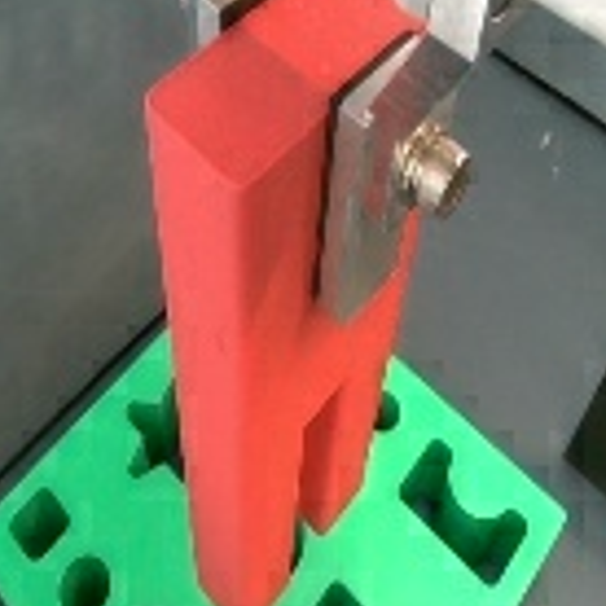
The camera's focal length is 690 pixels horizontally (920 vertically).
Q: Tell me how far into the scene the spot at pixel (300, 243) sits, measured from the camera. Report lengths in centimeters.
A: 13.2 cm
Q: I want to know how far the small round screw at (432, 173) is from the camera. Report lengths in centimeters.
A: 11.9 cm
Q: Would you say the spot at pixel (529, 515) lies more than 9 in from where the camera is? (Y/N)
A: Y
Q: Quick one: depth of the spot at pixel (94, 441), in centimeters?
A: 38.3 cm
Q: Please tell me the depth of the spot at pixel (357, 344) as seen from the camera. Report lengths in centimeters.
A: 18.1 cm
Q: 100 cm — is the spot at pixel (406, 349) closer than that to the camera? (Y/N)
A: Y
